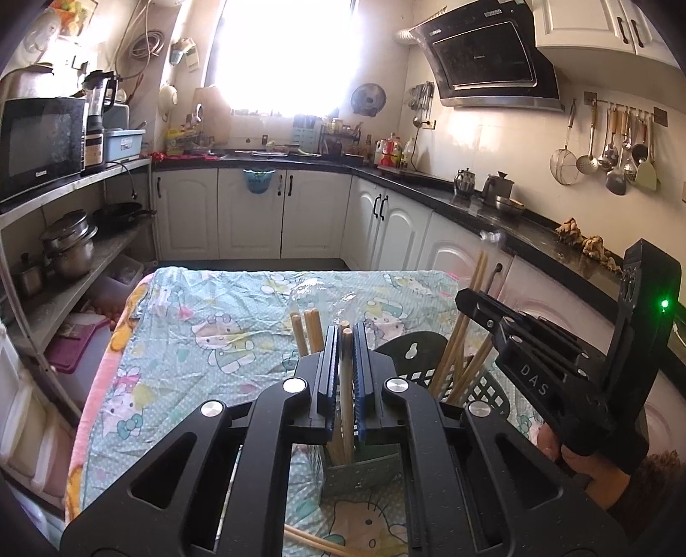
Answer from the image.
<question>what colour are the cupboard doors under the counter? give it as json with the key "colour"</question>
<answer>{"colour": "white"}</answer>
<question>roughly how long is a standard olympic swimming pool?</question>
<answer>An olympic swimming pool is 50 metres long.</answer>
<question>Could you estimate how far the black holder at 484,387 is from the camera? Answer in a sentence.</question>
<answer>It's roughly 0.22 m from the lens.</answer>
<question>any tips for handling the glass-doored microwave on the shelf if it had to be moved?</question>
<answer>Unplug it first and lift it from underneath with both hands, keeping it level.</answer>
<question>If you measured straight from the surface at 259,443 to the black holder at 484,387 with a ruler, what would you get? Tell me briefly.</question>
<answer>roughly 0.24 m</answer>
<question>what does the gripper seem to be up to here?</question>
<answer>It seems to be picking up or putting away chopsticks at a holder on the table.</answer>
